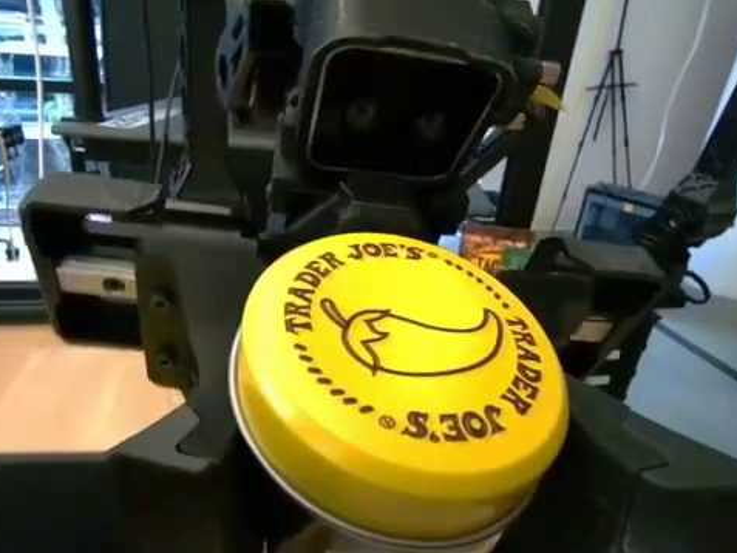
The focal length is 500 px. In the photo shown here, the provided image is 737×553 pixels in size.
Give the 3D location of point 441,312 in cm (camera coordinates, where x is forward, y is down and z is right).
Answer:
(7.9, 0.6, 1.1)

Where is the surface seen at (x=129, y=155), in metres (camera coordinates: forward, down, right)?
(0.869, -0.219, -0.433)

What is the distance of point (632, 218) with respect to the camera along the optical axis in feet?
8.910

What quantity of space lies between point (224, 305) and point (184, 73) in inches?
16.08

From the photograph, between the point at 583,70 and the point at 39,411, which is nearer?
the point at 39,411

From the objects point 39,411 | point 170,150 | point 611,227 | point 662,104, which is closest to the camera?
point 39,411

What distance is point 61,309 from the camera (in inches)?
5.51

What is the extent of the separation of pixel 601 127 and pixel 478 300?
3.744m

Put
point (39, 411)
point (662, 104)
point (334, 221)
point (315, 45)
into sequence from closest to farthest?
point (315, 45)
point (334, 221)
point (39, 411)
point (662, 104)

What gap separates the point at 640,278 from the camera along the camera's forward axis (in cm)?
14.8

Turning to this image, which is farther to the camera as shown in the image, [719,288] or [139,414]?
[719,288]

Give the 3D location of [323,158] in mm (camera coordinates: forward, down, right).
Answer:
(140, -33, -13)

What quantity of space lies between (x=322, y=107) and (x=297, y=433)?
9.2 centimetres

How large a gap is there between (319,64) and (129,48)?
3.524 ft

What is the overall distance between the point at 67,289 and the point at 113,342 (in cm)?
2.3

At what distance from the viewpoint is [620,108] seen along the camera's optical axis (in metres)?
3.309

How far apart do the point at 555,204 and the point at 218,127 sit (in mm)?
3463

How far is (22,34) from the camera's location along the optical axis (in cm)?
261.7

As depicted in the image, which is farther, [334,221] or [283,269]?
[334,221]

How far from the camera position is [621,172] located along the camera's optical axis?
344.9cm

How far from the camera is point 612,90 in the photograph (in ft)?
10.751

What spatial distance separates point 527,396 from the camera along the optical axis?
2.78 inches

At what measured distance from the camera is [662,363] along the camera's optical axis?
2238mm
